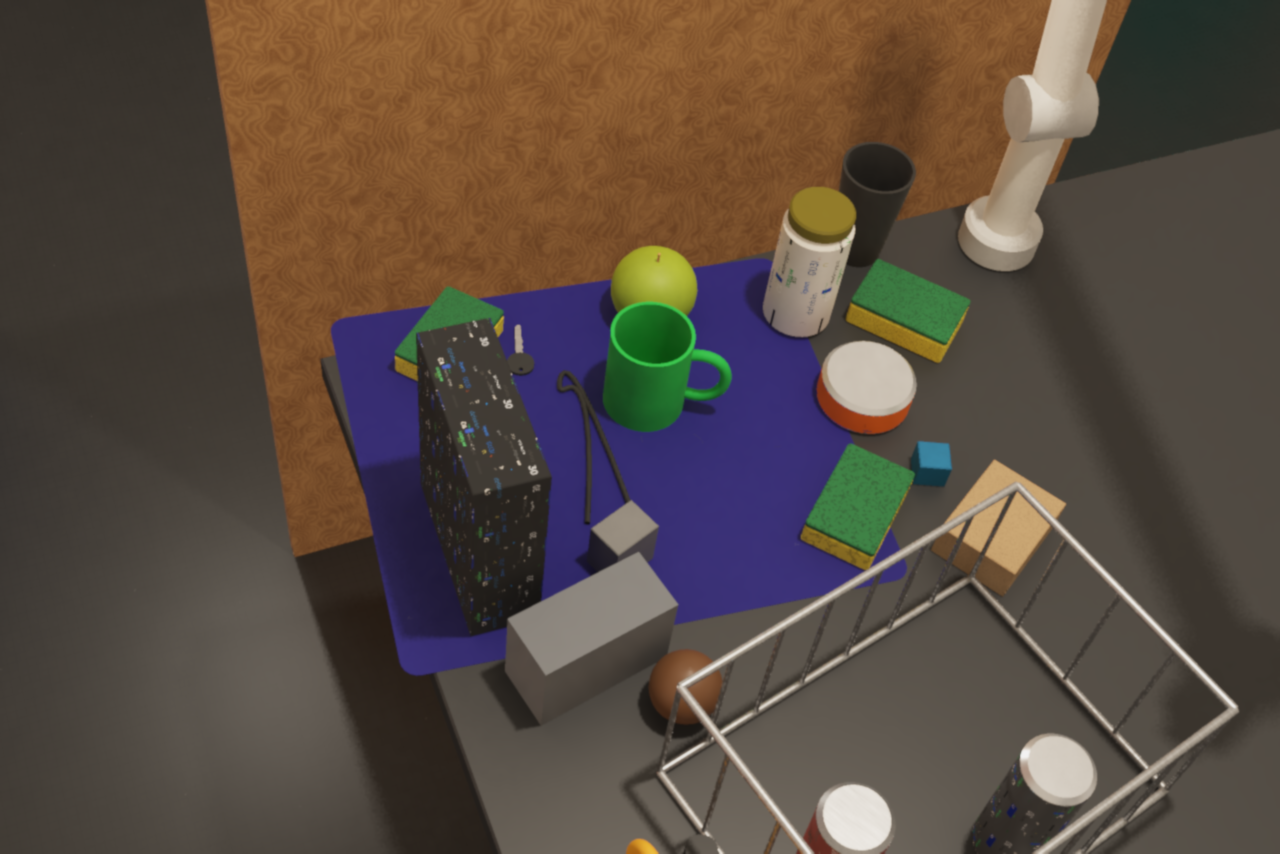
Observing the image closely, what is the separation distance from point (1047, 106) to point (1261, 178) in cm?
40.2

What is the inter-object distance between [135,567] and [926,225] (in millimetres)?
1196

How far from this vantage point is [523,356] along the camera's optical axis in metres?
1.403

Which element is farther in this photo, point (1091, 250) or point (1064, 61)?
point (1091, 250)

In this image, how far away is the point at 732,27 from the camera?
1.691m

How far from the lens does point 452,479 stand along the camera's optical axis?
114.3 cm

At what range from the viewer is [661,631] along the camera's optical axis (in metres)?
1.192

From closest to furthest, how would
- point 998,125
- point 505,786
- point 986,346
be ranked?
point 505,786
point 986,346
point 998,125

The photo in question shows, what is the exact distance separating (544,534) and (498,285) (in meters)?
0.779

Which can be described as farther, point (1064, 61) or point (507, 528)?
point (1064, 61)

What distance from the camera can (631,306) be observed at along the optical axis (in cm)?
133.4

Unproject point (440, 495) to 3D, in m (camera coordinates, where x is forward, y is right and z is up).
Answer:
(1.218, -0.156, -0.053)

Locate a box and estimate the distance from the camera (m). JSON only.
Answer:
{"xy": [481, 473], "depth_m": 1.084}

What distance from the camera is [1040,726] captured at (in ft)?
4.038

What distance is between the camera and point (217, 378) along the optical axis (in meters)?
2.335

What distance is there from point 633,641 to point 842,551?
0.723ft

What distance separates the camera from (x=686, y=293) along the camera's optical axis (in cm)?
139.7

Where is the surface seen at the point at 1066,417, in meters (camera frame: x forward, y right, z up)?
(1.424, 0.389, 0.009)

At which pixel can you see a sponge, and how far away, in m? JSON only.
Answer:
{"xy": [857, 506], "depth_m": 1.308}
